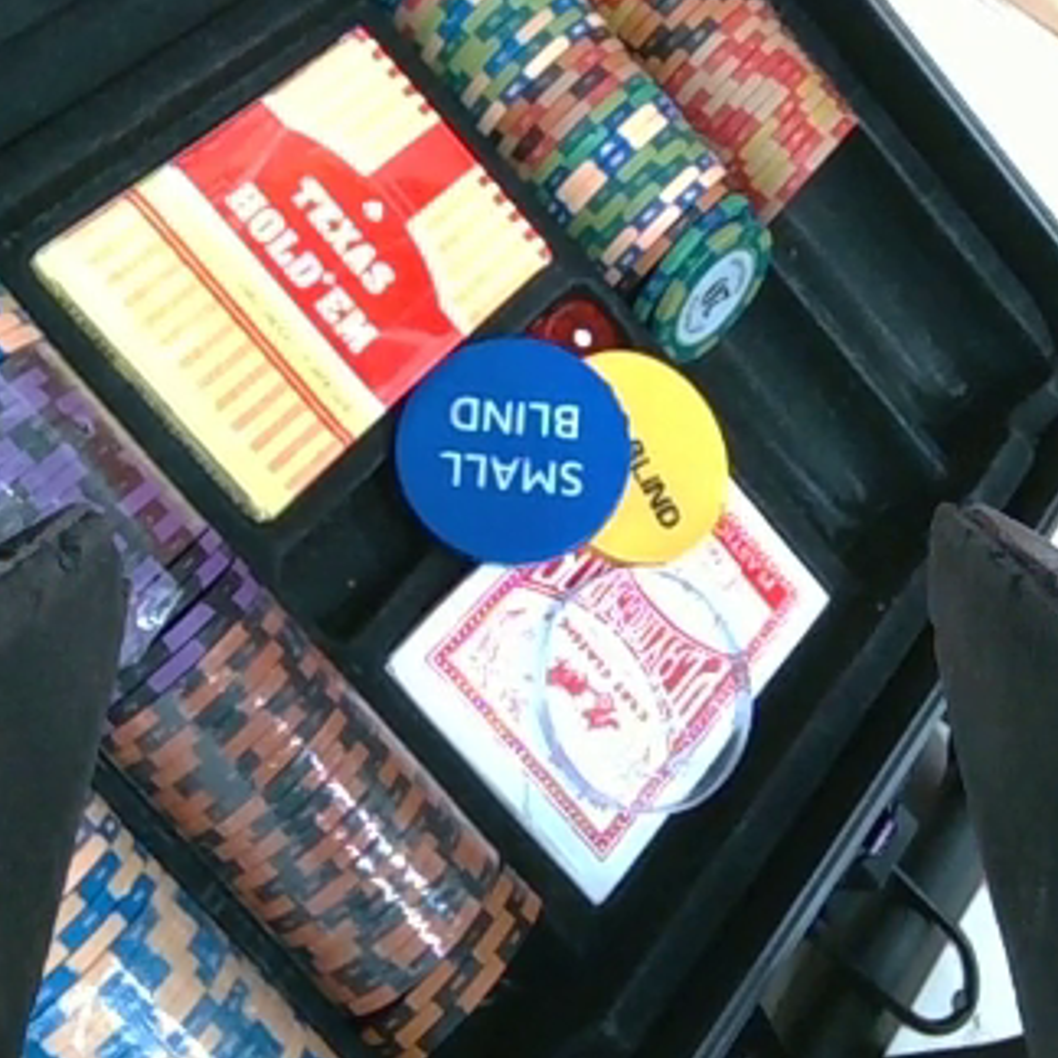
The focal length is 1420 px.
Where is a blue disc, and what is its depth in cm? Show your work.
Pixel: (514, 442)
Opposite edges: (396, 450), (628, 450)
Size in the image = 628 - 396 = 232 px
True size ~ 4.8 cm
Distance = focal length * true size / size in the image = 1420 * 4.8 / 232 = 29.4 cm
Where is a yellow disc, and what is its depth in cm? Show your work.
Pixel: (667, 514)
Opposite edges: (658, 359), (662, 562)
Size in the image = sqrt((662 - 658)**2 + (562 - 359)**2) = 203 px
True size ~ 4.5 cm
Distance = focal length * true size / size in the image = 1420 * 4.5 / 203 = 31.5 cm
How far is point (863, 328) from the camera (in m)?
0.377
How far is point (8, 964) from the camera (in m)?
0.116
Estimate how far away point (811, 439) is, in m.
0.357
